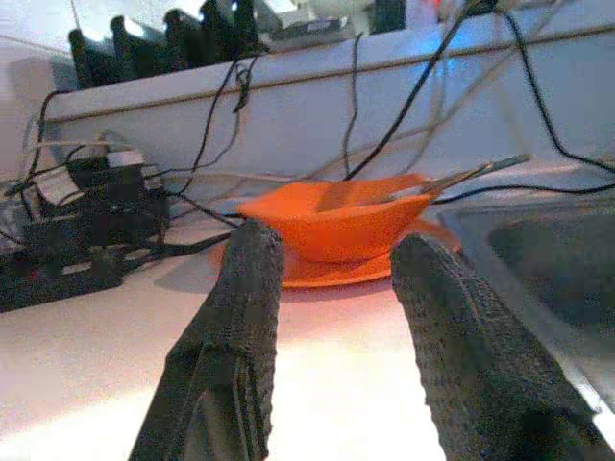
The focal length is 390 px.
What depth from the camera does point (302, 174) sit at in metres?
0.586

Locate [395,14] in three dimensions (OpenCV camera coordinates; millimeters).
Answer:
(123, -319, 560)

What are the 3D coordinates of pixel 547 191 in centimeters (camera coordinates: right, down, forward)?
(31.7, -5.6, 51.6)

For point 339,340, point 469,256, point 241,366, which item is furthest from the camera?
point 469,256

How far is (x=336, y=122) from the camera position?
0.553 m

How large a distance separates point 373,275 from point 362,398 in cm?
12.3

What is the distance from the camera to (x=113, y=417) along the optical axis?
0.193 m

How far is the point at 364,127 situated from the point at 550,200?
0.260m

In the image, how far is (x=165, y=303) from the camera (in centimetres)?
33.2

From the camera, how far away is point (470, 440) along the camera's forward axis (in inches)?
2.54

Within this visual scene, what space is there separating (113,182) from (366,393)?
50.6 centimetres

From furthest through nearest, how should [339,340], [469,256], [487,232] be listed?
[487,232] > [469,256] > [339,340]

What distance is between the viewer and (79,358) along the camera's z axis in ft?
0.837

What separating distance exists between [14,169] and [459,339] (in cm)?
76.2

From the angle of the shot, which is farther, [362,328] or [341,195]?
[341,195]

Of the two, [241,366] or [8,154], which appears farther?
[8,154]

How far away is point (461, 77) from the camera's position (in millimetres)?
499

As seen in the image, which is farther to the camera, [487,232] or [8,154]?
[8,154]

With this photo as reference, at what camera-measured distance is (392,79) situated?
0.519 metres

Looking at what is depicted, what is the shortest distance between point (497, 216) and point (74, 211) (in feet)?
1.845

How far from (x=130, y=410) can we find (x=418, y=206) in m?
0.241

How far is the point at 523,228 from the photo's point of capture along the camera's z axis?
17.57 inches

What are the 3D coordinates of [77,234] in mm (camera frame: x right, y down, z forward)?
(-226, 2, 371)
